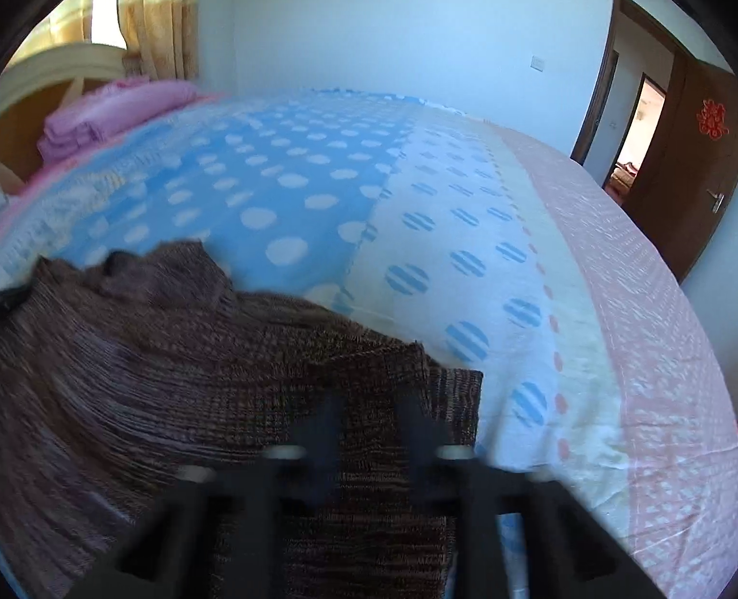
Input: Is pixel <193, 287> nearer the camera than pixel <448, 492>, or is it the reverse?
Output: pixel <448, 492>
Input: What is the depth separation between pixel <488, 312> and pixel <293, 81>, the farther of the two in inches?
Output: 54.5
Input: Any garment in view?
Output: yes
